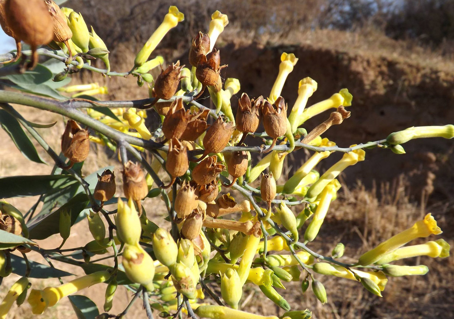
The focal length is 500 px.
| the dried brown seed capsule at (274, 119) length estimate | 0.8 inches |
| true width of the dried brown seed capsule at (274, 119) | 0.3 inches |
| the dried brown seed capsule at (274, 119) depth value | 7.2 inches |
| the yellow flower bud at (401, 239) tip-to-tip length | 1.5 inches |
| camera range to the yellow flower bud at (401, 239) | 8.6 inches |
